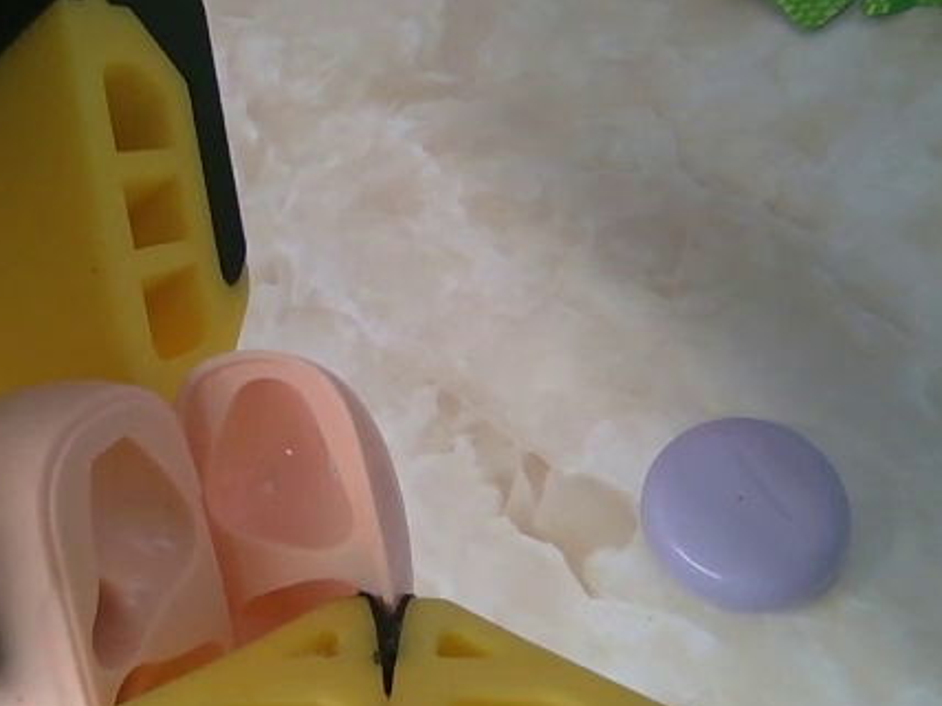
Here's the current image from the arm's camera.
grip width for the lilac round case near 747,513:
4.8 cm
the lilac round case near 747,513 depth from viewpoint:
21.0 cm
